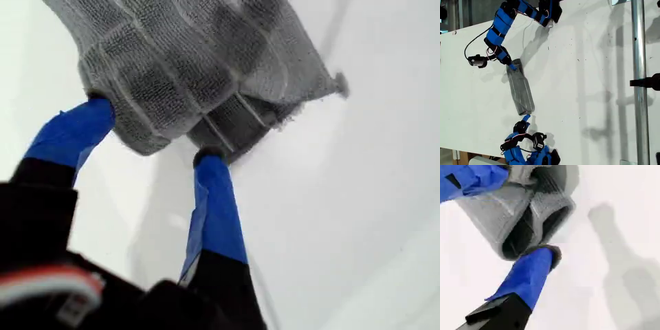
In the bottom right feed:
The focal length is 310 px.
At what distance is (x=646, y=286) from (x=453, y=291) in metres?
0.202

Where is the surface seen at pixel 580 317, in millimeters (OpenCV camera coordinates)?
(21, 49, 219)

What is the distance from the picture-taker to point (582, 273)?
0.688 feet

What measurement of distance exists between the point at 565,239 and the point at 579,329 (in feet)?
0.213

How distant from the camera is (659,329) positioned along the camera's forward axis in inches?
7.18

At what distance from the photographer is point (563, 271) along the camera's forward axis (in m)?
0.219

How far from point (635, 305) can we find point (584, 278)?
3.9cm

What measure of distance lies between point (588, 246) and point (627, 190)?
4.7 cm

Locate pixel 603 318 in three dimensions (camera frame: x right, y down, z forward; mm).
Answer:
(36, 47, 207)

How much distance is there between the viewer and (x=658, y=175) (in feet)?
0.538

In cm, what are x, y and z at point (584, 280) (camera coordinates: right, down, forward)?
(2.3, 2.3, 21.0)

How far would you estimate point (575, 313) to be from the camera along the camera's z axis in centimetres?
22.1

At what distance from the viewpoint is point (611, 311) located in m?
0.202

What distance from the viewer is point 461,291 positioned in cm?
30.6

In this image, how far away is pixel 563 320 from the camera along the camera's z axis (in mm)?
230

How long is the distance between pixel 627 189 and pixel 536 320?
5.05 inches

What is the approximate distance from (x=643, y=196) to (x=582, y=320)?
0.318 ft

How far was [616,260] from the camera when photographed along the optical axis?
0.192 m
